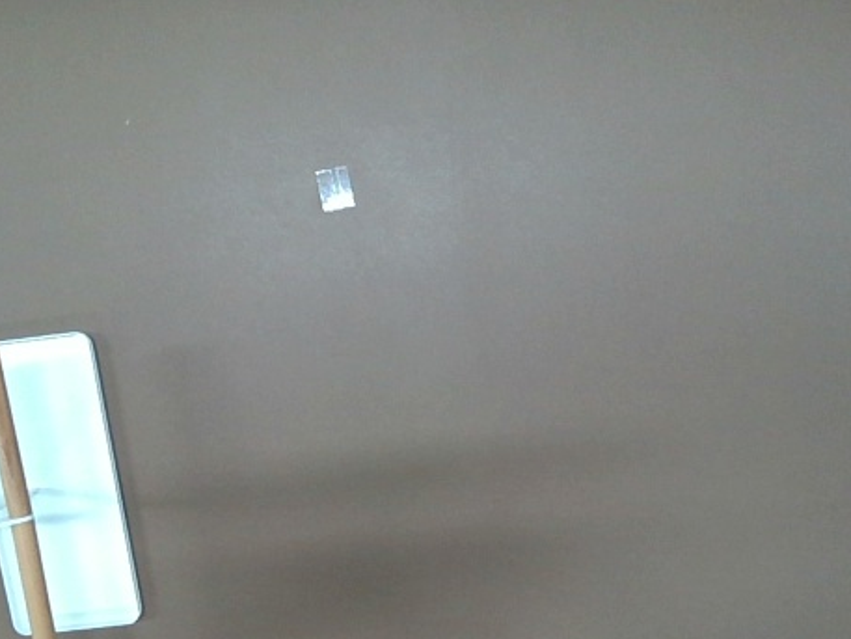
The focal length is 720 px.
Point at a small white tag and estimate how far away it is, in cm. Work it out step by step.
Position in the image: (336, 189)
Opposite edges: (330, 167), (339, 211)
Span in pixels = sqrt((339 - 330)**2 + (211 - 167)**2) = 45 px
Actual span ~ 3.3 cm
Depth = focal length * actual span / span in pixels = 720 * 3.3 / 45 = 52.8 cm
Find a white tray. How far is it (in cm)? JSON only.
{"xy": [79, 481], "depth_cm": 57.0}
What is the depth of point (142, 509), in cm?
57.6
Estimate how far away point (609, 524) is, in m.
0.576
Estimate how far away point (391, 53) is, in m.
0.521
